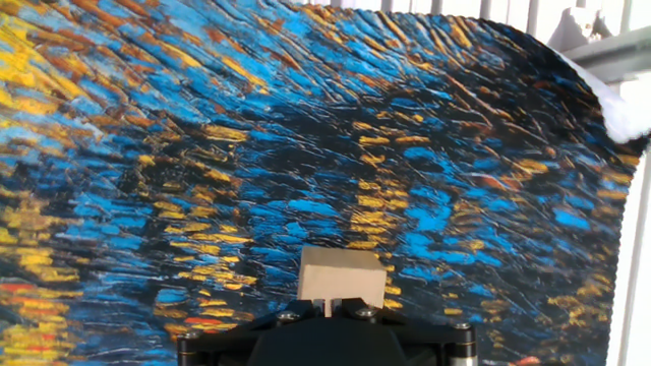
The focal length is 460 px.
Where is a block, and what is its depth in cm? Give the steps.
Pixel: (342, 273)
Edge pixels: (299, 280), (384, 287)
Size in pixels = √((384 - 299)² + (287 - 280)²) = 85 px
Actual size ≈ 6.0 cm
Depth = focal length · actual size / size in pixels = 460 · 6.0 / 85 = 32.5 cm
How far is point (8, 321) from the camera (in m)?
0.36
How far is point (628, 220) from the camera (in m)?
0.40
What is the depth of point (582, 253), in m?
0.40
